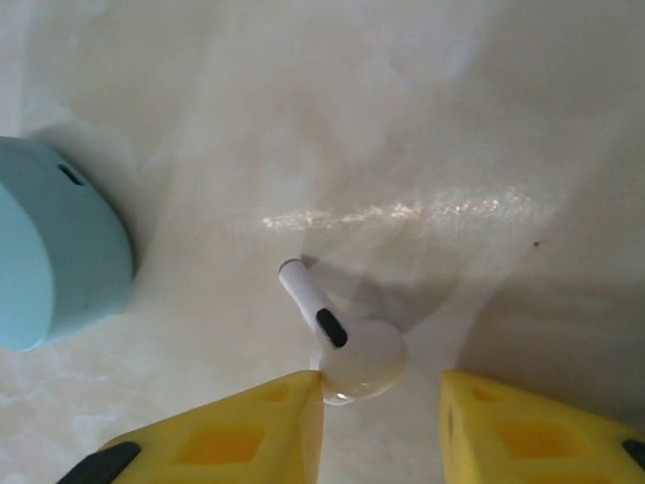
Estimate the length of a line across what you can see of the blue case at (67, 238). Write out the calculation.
True span ≈ 4.6 cm
Edge pixels: (67, 160), (67, 335)
Apparent span = 335 - 160 = 175 px
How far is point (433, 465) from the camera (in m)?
0.10
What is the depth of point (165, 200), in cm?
11.6
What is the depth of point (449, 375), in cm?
8.7
